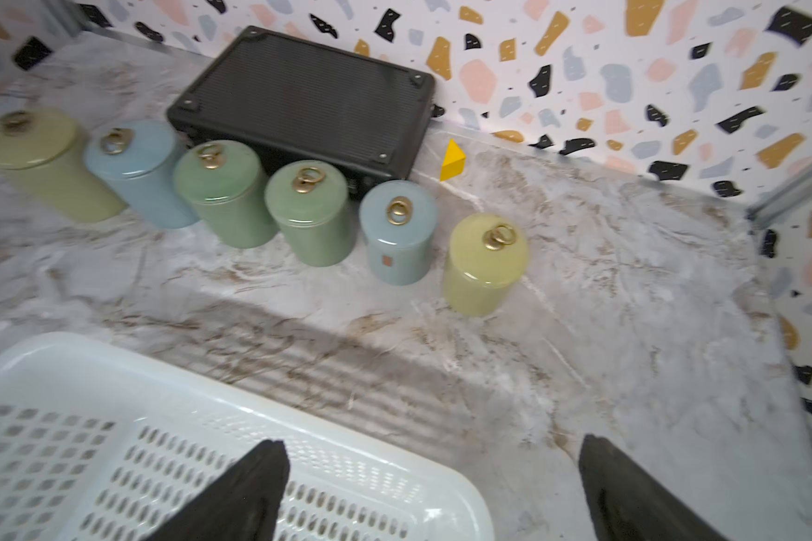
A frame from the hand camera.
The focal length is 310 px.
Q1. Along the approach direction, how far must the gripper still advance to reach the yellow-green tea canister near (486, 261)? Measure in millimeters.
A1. 209

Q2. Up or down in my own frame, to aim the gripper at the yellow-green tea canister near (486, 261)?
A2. down

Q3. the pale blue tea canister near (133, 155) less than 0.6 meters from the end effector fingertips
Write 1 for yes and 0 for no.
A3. 1

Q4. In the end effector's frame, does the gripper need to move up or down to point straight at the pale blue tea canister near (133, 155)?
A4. up

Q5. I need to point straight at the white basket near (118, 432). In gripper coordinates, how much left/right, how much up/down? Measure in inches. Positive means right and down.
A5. (-11.0, 5.8)

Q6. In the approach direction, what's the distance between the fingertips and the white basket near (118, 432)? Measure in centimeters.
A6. 12.3

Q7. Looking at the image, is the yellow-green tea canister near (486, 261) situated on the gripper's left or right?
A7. right

